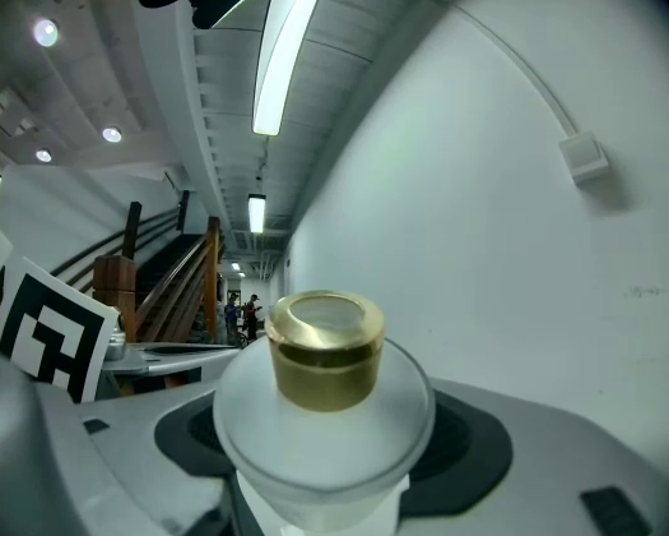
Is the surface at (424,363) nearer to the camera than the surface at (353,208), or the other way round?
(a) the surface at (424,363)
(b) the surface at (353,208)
(a) the surface at (424,363)

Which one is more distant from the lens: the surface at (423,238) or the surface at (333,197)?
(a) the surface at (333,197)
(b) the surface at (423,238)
(a) the surface at (333,197)

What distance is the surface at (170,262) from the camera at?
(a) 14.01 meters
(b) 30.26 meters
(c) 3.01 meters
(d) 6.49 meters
(c) 3.01 meters

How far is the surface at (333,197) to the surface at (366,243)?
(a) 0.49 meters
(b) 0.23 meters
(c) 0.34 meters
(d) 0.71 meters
(d) 0.71 meters

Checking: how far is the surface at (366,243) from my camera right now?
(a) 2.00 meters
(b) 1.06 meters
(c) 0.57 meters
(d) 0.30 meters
(b) 1.06 meters

